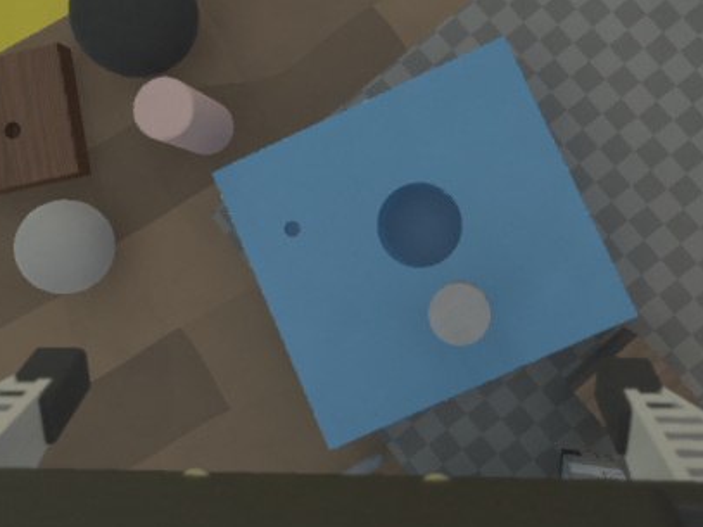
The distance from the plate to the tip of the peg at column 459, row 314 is 1.3 inches.
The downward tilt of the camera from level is 81 deg.
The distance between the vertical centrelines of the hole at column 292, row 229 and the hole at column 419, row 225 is 2.1 inches.
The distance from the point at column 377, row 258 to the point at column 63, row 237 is 5.4 inches.
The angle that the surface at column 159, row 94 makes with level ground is 0 deg.
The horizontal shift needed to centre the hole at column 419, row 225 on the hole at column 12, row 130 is 7.9 inches.
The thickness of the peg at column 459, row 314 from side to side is 0.9 inches.
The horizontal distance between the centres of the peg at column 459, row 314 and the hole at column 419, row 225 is 1.5 inches.
